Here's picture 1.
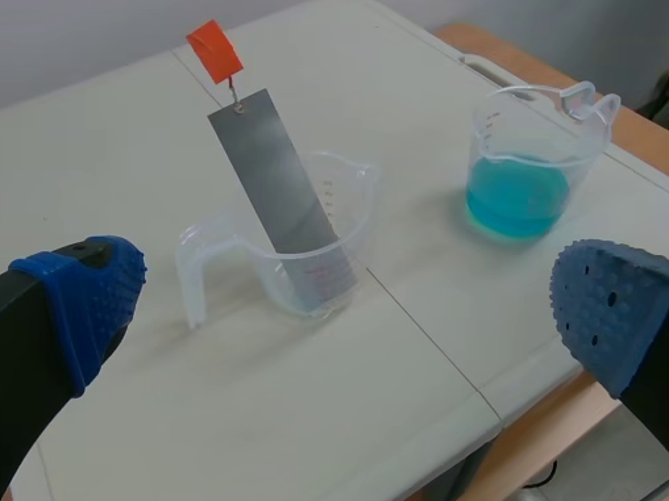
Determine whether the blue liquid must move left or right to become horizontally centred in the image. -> left
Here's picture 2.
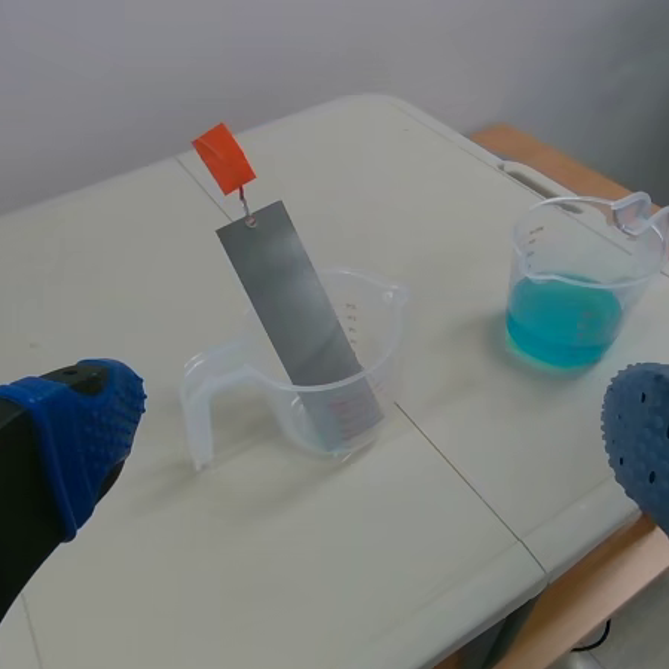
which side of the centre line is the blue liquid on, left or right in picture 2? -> right
